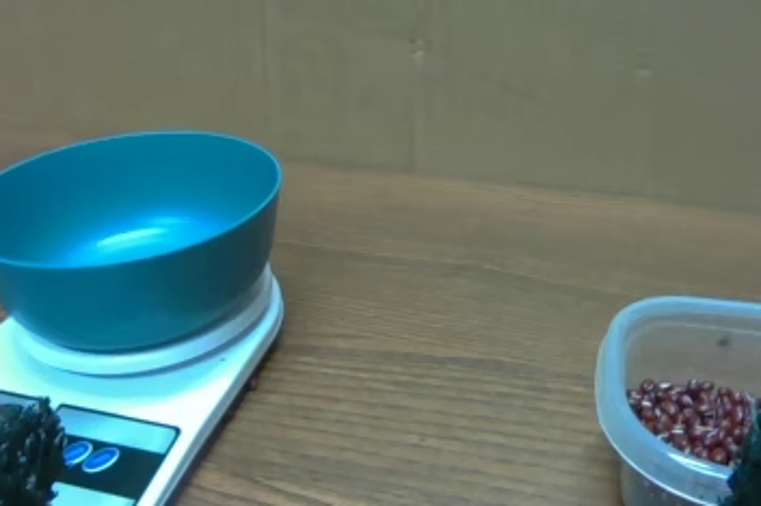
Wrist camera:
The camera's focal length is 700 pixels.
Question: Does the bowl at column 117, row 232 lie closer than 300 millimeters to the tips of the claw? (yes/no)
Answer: No.

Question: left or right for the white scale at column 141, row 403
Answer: Left.

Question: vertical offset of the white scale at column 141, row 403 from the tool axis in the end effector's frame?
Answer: 0.167 meters down.

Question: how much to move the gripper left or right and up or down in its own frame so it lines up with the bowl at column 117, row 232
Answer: 0.185 meters left and 0.141 meters down.

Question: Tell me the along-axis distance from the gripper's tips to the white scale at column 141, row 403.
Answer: 0.195 meters.

